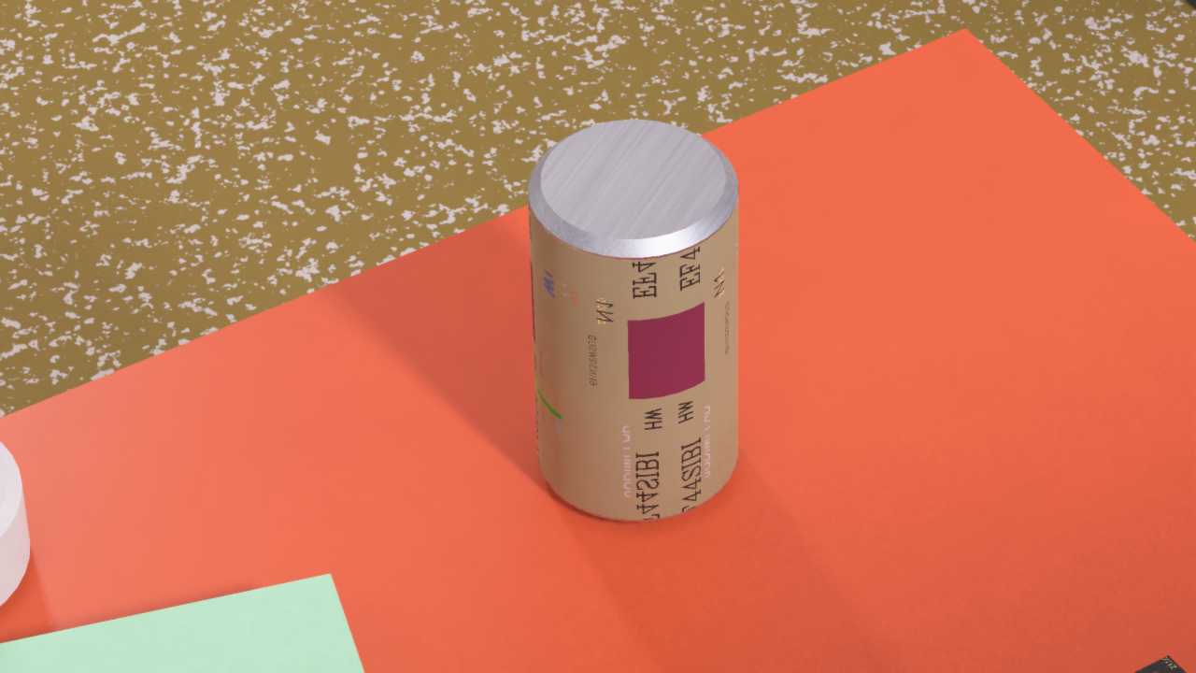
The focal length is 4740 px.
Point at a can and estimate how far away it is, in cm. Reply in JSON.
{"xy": [635, 319], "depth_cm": 147.9}
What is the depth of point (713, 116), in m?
2.938
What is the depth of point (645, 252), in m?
1.462
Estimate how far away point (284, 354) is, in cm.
160.7
